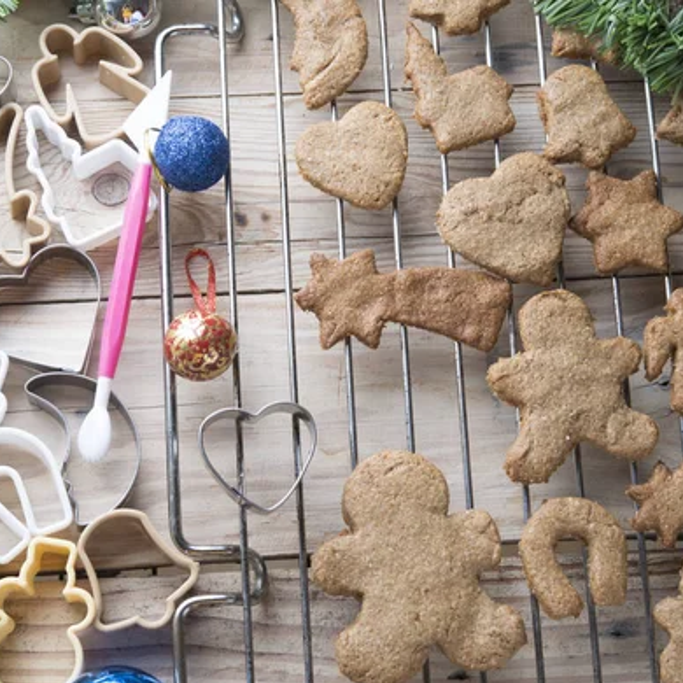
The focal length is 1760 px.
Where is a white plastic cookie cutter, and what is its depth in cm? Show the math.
Position in the image: (79, 174)
Edge pixels: (30, 107), (118, 235)
Size in the image = √((118 - 30)² + (235 - 107)²) = 155 px
True size ≈ 7.0 cm
Depth = focal length × true size / size in the image = 1760 × 7.0 / 155 = 79.5 cm
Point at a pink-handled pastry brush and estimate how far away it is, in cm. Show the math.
Position in the image: (123, 274)
Edge pixels: (91, 459), (168, 70)
Size in the image = √((168 - 91)² + (459 - 70)²) = 397 px
True size ≈ 17.3 cm
Depth = focal length × true size / size in the image = 1760 × 17.3 / 397 = 76.7 cm
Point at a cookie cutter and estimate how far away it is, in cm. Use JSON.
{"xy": [16, 200], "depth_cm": 79.2}
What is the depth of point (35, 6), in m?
0.828
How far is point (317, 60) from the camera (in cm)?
79.2
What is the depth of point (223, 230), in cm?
80.5
